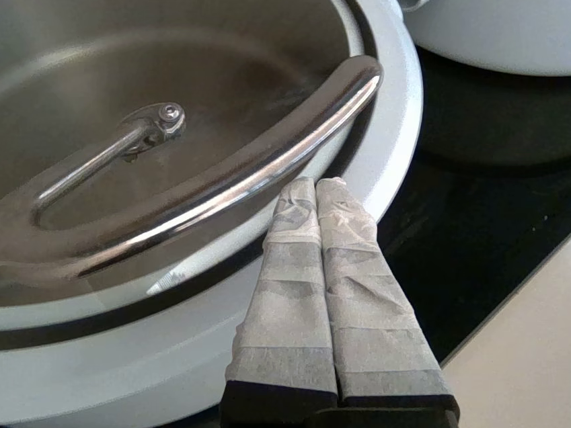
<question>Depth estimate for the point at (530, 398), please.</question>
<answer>10in, roughly.</answer>
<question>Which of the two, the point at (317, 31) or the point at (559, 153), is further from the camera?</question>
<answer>The more distant is the point at (559, 153).</answer>
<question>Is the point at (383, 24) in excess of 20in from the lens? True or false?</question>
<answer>false</answer>
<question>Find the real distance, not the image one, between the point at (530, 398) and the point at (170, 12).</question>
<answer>Straight line: 14in.</answer>
